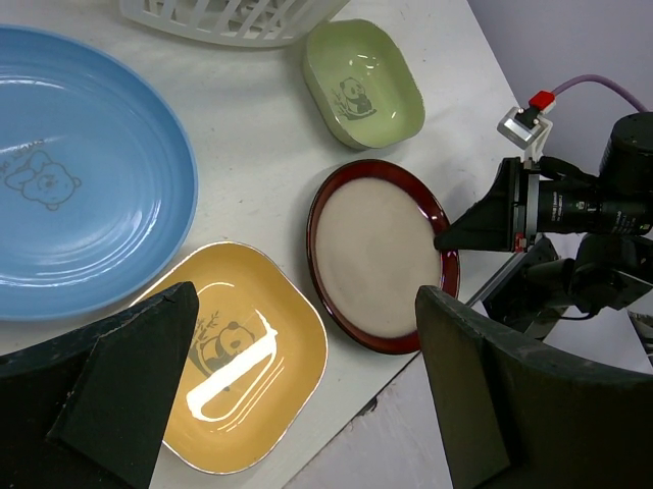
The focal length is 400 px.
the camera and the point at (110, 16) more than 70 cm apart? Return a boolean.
false
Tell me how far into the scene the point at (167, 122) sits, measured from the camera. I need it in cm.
31.3 cm
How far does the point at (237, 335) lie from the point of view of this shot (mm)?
325 mm
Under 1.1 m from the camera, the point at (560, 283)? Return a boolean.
true
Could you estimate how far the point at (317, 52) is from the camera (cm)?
42.8 cm
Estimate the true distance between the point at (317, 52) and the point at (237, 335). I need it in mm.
307 mm
